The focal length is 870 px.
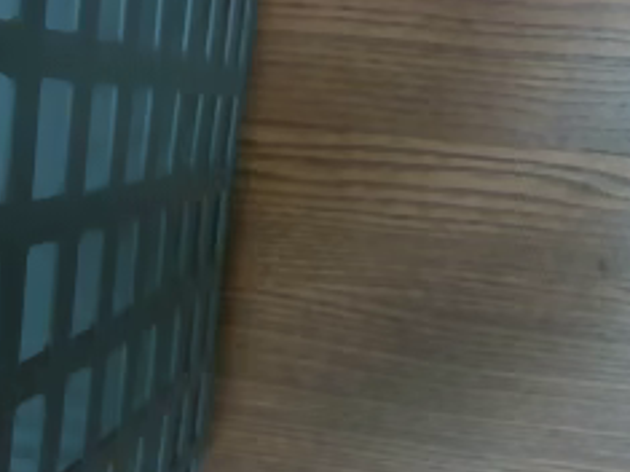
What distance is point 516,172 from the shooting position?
360mm

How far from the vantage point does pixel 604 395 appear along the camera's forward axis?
0.360m

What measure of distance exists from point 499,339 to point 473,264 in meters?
0.035

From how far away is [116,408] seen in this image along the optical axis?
28.1 centimetres

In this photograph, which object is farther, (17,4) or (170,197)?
(170,197)

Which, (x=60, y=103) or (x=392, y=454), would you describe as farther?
(x=392, y=454)

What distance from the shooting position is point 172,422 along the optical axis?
341 mm

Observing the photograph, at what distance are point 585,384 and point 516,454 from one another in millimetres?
45

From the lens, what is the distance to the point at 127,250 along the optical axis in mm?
270

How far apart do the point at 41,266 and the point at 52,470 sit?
2.25 inches

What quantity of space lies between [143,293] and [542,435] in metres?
0.184

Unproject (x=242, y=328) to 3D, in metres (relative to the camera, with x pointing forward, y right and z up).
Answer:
(0.402, -0.030, -0.041)

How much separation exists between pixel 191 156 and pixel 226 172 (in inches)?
2.17

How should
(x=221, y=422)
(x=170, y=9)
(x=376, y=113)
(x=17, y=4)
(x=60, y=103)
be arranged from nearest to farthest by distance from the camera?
1. (x=17, y=4)
2. (x=60, y=103)
3. (x=170, y=9)
4. (x=376, y=113)
5. (x=221, y=422)

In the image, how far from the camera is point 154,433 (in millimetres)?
320

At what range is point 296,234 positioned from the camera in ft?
1.280

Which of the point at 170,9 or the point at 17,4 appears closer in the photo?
the point at 17,4

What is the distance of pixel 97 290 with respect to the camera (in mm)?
252

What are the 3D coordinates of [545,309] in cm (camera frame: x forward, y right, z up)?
(36.3, 9.8, -3.2)

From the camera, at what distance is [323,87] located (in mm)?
379

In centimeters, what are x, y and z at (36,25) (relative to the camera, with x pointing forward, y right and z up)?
(19.5, -5.5, 4.3)

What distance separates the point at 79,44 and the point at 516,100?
195 mm

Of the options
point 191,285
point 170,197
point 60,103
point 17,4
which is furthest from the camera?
point 191,285
